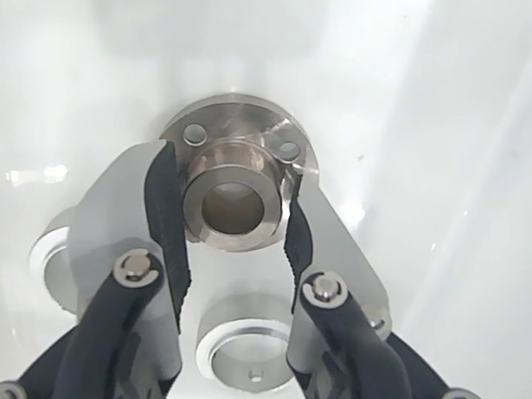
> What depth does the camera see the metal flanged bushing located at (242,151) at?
125mm
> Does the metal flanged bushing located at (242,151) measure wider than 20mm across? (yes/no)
Yes
